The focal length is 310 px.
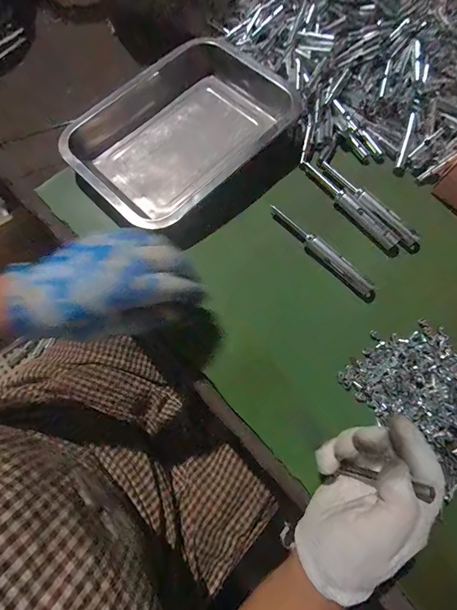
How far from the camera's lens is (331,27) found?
1.270 ft

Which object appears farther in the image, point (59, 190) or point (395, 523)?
point (59, 190)

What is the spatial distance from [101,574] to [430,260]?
1.432ft

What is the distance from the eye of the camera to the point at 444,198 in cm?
36.2

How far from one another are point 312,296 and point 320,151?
185 mm

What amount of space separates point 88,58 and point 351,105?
0.417 meters

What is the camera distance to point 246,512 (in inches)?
14.76

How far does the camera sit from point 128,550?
0.778 ft

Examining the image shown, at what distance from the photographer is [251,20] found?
17.18 inches

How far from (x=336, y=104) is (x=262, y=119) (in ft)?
0.314

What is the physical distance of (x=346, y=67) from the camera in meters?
0.388

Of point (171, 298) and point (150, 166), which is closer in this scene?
point (171, 298)

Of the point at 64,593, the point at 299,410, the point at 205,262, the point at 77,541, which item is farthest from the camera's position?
the point at 299,410

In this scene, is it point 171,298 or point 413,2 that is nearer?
point 171,298

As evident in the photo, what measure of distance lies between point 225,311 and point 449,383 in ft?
0.849

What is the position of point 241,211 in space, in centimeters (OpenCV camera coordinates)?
(1.6, -11.3, 36.9)

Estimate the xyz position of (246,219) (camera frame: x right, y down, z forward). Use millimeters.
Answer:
(22, -104, 374)

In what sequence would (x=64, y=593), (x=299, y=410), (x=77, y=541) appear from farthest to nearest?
1. (x=299, y=410)
2. (x=77, y=541)
3. (x=64, y=593)

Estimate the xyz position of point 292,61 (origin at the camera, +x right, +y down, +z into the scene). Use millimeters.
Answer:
(83, -312, 393)

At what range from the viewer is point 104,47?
0.480m

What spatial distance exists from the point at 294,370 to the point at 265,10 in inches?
19.66

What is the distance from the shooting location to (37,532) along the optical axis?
0.193 metres

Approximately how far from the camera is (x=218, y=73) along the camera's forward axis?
405 mm
